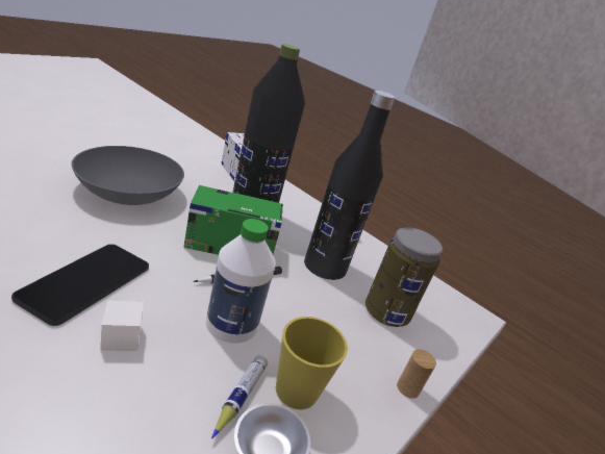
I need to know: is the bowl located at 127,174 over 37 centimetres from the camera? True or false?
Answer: true
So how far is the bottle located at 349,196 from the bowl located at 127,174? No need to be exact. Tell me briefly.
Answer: 44 centimetres
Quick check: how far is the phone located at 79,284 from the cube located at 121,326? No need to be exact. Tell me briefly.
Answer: Around 12 centimetres.
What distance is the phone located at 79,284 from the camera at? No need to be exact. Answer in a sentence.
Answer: That's 57 centimetres.
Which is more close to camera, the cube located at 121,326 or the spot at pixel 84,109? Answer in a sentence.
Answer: The cube located at 121,326 is nearer.
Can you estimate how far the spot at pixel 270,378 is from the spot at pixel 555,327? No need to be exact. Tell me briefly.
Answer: 186 centimetres or so.
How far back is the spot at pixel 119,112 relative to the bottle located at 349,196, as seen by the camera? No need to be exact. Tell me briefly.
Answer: About 45 centimetres.
